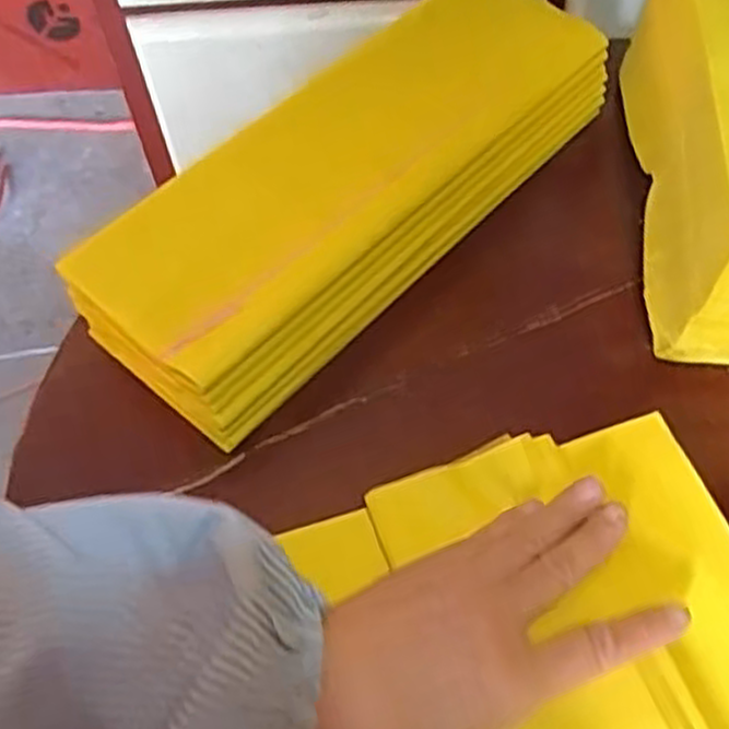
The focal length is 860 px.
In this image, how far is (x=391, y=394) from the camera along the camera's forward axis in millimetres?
491

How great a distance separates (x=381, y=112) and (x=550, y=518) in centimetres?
28.7

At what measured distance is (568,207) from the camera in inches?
21.91

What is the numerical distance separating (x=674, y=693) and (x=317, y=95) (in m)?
0.386

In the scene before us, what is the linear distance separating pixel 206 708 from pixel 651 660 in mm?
195

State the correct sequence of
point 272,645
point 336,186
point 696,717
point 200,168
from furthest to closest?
point 336,186 > point 200,168 > point 696,717 > point 272,645

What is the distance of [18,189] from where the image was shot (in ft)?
4.109

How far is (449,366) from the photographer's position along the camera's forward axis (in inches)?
19.55

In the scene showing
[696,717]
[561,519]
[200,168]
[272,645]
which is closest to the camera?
[272,645]

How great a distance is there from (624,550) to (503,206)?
0.249m

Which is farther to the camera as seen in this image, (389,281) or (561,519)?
(389,281)

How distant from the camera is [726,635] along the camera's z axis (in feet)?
1.247

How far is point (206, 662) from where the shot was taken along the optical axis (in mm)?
282

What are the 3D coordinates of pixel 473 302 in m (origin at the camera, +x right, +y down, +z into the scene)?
(0.067, -0.038, 0.519)

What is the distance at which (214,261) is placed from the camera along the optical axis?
533 mm

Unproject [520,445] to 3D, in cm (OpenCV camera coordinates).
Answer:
(7.8, 4.0, 42.5)

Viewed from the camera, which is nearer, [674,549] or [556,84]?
[674,549]

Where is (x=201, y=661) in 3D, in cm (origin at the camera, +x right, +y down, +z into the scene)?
(-5.2, 9.6, 28.2)

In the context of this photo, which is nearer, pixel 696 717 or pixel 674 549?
pixel 696 717

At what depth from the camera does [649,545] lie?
403mm

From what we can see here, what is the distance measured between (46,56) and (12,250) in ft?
1.094

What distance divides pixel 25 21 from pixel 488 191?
40.35 inches

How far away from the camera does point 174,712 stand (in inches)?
10.92
